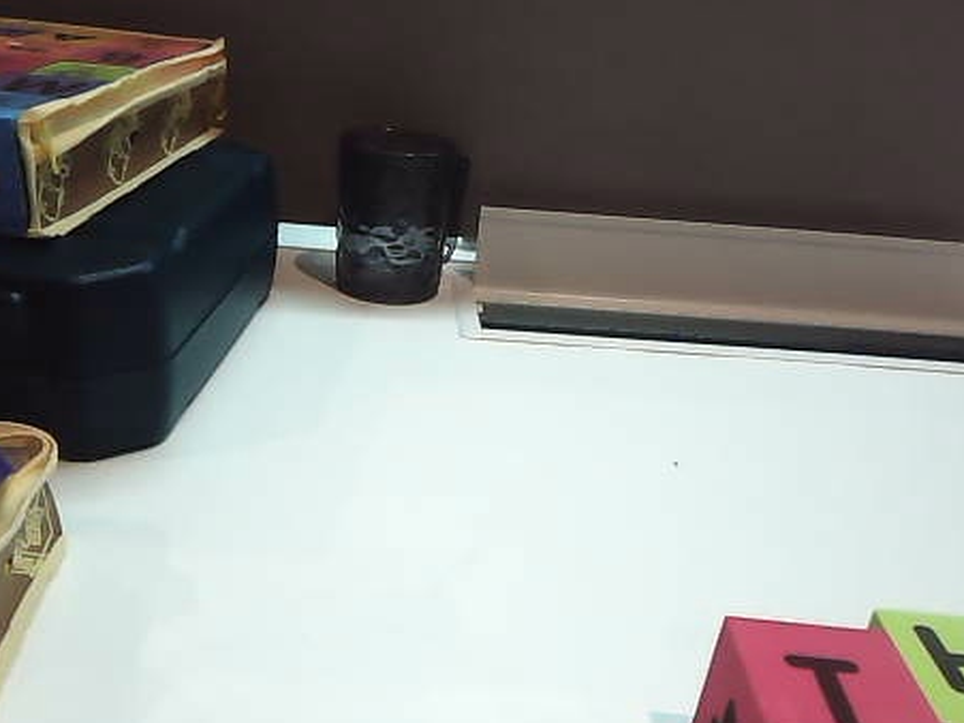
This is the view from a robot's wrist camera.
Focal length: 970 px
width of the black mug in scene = 79 mm
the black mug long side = 111 mm
